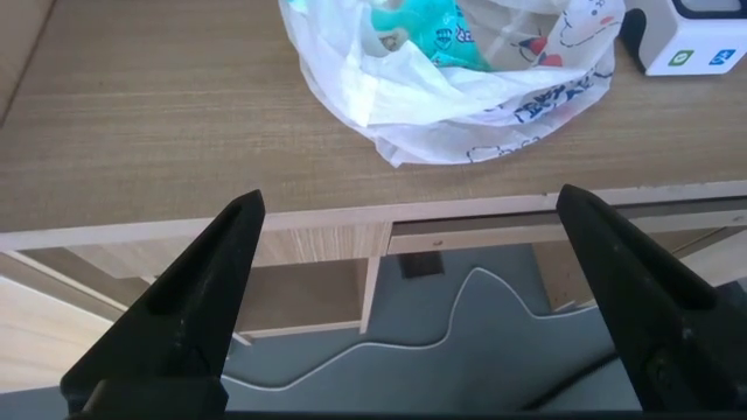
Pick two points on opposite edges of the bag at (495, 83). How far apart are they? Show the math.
Actual span ≈ 27.4 cm
Edge pixels: (307, 83), (609, 83)
Apparent span = 609 - 307 = 302 px
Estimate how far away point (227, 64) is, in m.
0.349
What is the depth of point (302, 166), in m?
0.302
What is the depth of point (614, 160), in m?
0.332
